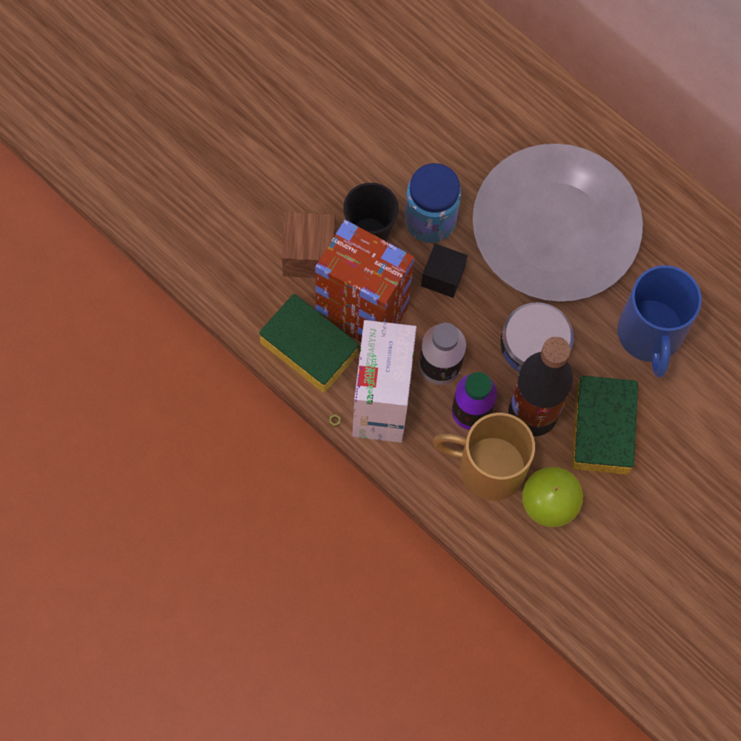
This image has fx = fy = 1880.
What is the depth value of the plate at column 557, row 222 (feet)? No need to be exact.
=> 8
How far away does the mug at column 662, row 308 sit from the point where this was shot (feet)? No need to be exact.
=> 7
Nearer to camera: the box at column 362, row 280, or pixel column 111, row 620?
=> box at column 362, row 280
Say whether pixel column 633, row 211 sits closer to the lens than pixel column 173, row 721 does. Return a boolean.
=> true
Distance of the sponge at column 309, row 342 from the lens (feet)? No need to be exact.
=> 7
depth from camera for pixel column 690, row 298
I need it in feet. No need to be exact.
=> 7
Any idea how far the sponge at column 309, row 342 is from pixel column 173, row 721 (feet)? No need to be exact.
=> 3
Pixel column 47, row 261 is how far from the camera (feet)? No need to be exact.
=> 11
